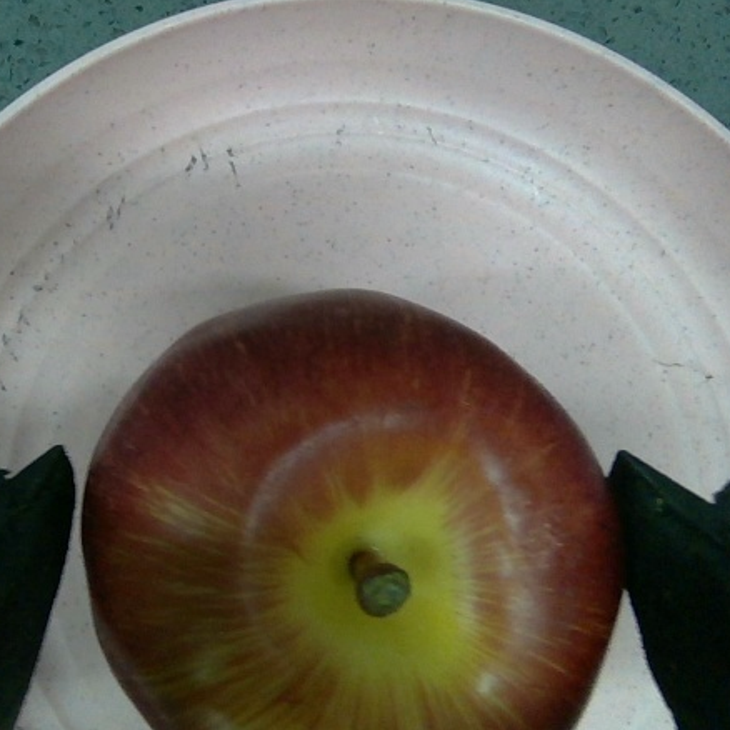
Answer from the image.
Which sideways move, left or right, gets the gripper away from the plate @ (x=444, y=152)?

Left

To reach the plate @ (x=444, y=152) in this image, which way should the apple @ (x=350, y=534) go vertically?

Up

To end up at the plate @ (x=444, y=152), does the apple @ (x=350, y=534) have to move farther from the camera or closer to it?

Farther

